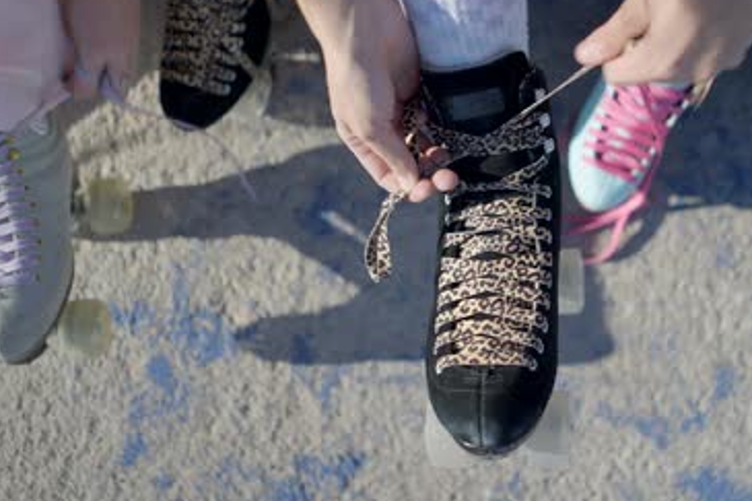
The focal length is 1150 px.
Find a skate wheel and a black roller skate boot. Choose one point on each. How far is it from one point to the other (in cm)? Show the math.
Skate wheel: pixel (551, 436), depth ~ 84.8 cm
Black roller skate boot: pixel (493, 254), depth ~ 78.6 cm
Difference across the image ~ 14.1 cm
Depth difference = 84.8 - 78.6 = 6.2 cm
Total distance = sqrt(difference across the image**2 + depth difference**2) = sqrt(14.1**2 + 6.2**2) = 15.4 cm
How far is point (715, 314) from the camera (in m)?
0.863
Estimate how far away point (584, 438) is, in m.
0.861
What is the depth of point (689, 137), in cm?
86.6
